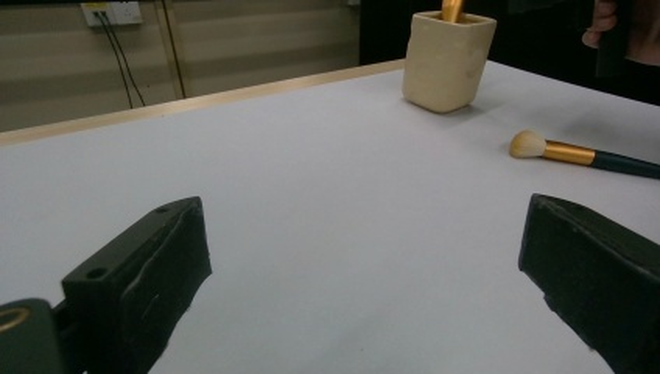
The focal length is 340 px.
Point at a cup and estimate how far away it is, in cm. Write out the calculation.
Location: (447, 45)
Opposite edges: (439, 110), (453, 24)
Apparent span = sqrt((453 - 439)^2 + (110 - 24)^2) = 87 px
Real span: about 10.0 cm
Depth = focal length * real span / apparent span = 340 * 10.0 / 87 = 39.1 cm
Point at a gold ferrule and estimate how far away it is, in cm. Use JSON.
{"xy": [564, 151], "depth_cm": 34.4}
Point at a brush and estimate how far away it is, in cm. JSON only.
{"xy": [530, 145], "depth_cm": 34.6}
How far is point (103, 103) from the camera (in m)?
1.279
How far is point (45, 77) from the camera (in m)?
1.141
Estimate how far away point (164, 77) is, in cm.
137.7
